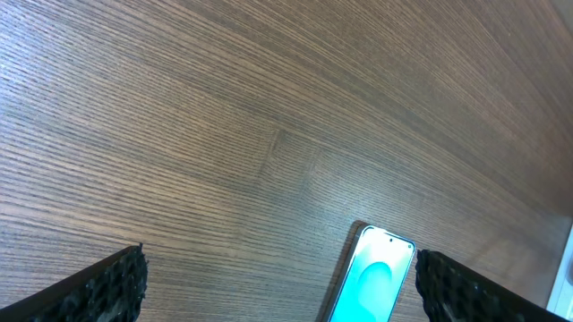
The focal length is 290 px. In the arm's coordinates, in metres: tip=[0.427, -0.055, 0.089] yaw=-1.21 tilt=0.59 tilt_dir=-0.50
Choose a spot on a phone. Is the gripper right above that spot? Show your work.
Phone: pixel (377, 265)
Going straight down, the gripper lands at: (212, 201)
Gap right in the image: about 0.139 m
Gap up in the image: about -0.068 m
Image right, in the arm's axes = (cos(yaw), sin(yaw)) = (cos(-1.21), sin(-1.21)) = (0.353, -0.936)
Image up, in the arm's axes = (-sin(yaw), cos(yaw)) = (0.936, 0.353)
Move = gap right * image right + gap up * image up = 0.139 * (0.353, -0.936) + (-0.068) * (0.936, 0.353) = (-0.015, -0.154) m
Target = tip + move = (0.427, -0.055) + (-0.015, -0.154) = (0.412, -0.209) m
Distance to move = sqrt((-0.015)^2 + (-0.154)^2) = 0.155 m
Lined up (within 0.02 m)? 0.155 >= 0.02, so no
